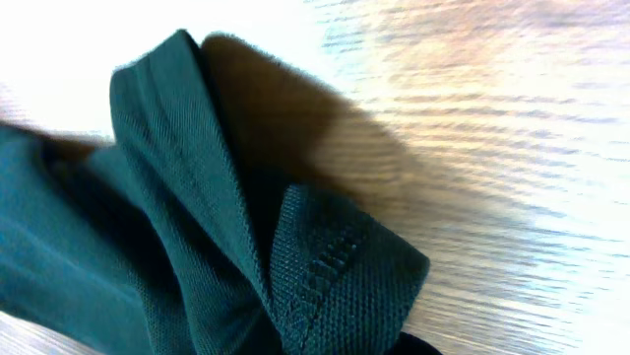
### Distance from camera to pixel (220, 68): does it exceed 4.6 cm?
Yes.

### Is it more than 6.8 cm from the camera to pixel (385, 199)?
Yes.

### Pixel (571, 297) and pixel (29, 100): which of them is farther from the lens? Reply in plain English.
It would be pixel (29, 100).

### please estimate depth for pixel (345, 174)
Reply in plain English.
Approximately 10.4 cm.

### Where along the depth axis is pixel (165, 167), counting from the camera? Reply in plain English.
Looks like 9.2 cm.

